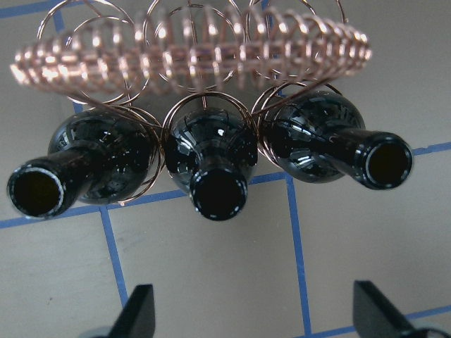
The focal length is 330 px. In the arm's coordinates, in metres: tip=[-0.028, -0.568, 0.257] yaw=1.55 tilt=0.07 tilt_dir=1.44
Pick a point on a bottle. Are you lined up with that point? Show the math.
Bottle: at (96, 163)
Where the gripper would land: (223, 191)
Offset right in the image ~ -0.084 m
Offset up in the image ~ 0.059 m
Image right, in the arm's axes = (cos(yaw), sin(yaw)) = (cos(1.55), sin(1.55)) = (0.021, 1.000)
Image up, in the arm's axes = (-sin(yaw), cos(yaw)) = (-1.000, 0.021)
Move = offset right * image right + offset up * image up = -0.084 * (0.021, 1.000) + 0.059 * (-1.000, 0.021) = (-0.061, -0.083) m
Goal = tip + move = (-0.028, -0.568) + (-0.061, -0.083) = (-0.089, -0.651) m
Distance to move = sqrt((-0.061)**2 + (-0.083)**2) = 0.103 m
Lined up (within 0.02 m)? 0.103 >= 0.02, so no
